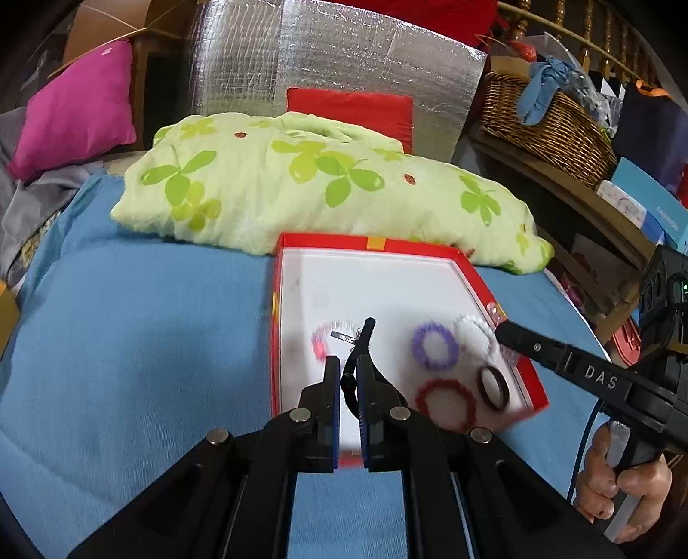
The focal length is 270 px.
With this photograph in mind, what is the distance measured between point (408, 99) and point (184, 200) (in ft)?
2.67

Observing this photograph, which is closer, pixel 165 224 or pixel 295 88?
pixel 165 224

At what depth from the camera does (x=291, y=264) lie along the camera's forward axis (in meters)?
0.32

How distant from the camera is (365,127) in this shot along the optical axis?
2.273 ft

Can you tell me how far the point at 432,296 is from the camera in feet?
1.05

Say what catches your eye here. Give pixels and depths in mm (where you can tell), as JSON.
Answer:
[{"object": "blue bedspread", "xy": [129, 323], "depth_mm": 208}, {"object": "red beaded bracelet", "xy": [447, 402]}]

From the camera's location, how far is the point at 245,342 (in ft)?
0.76

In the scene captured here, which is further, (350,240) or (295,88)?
(295,88)

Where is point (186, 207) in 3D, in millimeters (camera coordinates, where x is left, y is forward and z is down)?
(187, 262, -105)

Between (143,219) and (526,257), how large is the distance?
0.63 meters

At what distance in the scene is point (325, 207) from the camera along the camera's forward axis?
311mm

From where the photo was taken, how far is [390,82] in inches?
26.12

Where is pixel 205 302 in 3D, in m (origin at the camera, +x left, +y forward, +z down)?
(0.147, 0.253, 0.008)

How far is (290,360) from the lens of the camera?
223 millimetres

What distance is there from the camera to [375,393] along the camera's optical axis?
88 millimetres

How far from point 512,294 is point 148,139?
1025 mm

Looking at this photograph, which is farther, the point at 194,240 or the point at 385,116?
the point at 385,116

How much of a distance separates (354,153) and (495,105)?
24.62 inches
